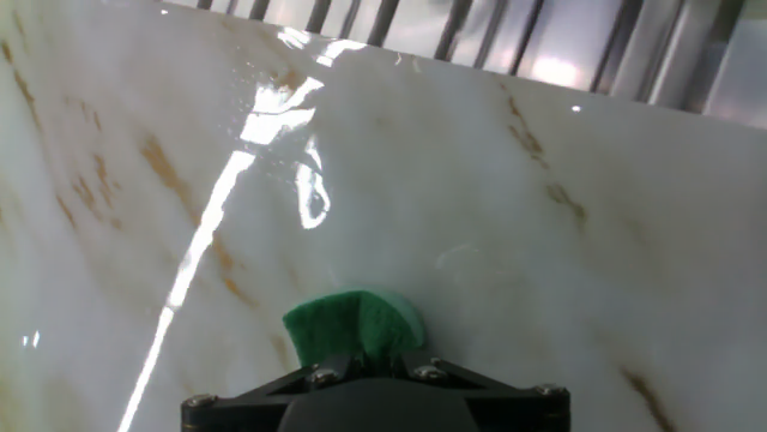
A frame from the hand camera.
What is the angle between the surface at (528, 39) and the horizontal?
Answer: about 0°
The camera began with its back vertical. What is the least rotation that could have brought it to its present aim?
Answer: about 70°
